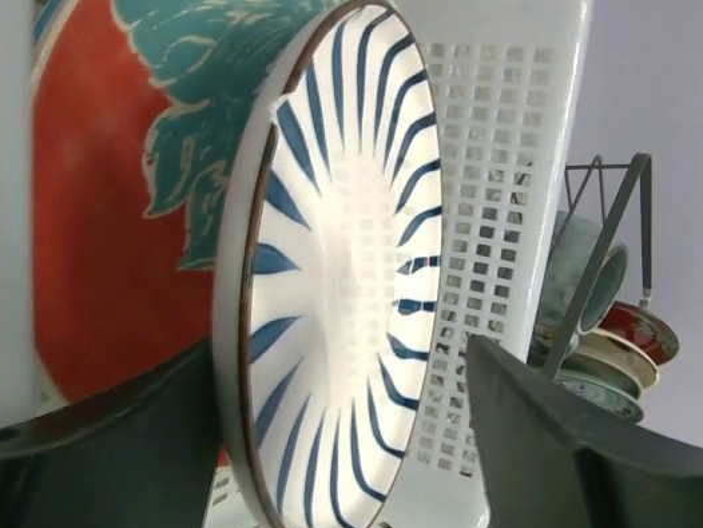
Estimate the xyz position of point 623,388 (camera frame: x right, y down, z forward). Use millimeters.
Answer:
(282, 129, 525)

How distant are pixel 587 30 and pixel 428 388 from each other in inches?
7.92

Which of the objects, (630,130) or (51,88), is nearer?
(51,88)

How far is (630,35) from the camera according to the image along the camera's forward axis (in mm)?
473

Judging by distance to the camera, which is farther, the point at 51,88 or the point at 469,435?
the point at 469,435

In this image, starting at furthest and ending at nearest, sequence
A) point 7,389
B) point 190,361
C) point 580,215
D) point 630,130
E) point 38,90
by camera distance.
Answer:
1. point 630,130
2. point 580,215
3. point 38,90
4. point 190,361
5. point 7,389

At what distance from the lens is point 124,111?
6.37 inches

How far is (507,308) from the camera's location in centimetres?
28.7

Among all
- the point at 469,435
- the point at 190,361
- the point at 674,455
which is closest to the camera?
the point at 674,455

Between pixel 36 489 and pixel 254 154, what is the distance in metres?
0.080

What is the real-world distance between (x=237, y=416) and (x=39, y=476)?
63 mm

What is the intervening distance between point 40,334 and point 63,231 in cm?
3.0

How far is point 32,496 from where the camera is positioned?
0.063 meters

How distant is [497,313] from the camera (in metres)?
0.288

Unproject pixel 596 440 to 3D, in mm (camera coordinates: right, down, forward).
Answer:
(35, 25, 72)

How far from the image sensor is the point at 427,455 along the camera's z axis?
297 millimetres

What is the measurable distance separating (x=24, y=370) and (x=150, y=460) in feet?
0.086

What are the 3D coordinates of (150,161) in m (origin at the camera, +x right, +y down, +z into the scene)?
(-0.065, -0.033, 0.173)

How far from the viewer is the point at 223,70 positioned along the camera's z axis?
18.7 centimetres

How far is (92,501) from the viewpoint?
0.075 m

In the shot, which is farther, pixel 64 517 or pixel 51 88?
pixel 51 88

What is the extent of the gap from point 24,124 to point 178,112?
10.0 cm

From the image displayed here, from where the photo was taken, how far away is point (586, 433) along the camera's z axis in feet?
0.249
